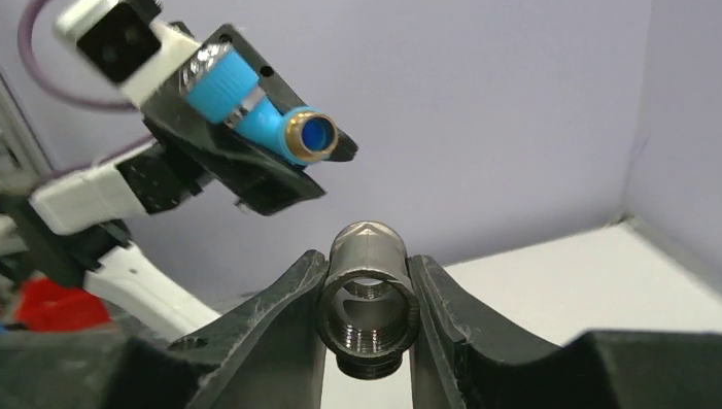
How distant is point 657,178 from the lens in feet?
2.680

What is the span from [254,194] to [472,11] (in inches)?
22.34

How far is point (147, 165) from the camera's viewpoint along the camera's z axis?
39.8 centimetres

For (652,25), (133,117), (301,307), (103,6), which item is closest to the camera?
(301,307)

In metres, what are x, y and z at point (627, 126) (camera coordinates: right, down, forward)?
(0.524, -0.154, 0.850)

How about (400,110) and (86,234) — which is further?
(400,110)

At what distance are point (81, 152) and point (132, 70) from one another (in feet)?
1.586

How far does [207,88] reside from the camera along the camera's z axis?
236mm

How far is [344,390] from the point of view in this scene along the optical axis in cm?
66.2

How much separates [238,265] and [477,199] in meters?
0.475

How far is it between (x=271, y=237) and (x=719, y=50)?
2.559ft

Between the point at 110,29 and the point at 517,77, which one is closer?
the point at 110,29

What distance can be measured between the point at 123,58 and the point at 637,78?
0.860 meters

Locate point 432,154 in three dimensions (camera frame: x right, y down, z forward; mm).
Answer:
(129, -91, 804)

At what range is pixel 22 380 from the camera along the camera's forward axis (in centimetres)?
3.2

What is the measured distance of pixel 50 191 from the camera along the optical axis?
18.96 inches

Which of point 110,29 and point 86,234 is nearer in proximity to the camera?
point 110,29

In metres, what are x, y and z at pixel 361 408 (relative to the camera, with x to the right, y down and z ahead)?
(0.000, 0.292, 0.630)

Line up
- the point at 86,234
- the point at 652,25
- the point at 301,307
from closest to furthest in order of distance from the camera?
the point at 301,307
the point at 86,234
the point at 652,25

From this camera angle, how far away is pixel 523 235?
3.036 ft

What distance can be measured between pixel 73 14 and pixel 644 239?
0.943 m

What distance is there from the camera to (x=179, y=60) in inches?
11.29

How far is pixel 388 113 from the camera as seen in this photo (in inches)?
29.76
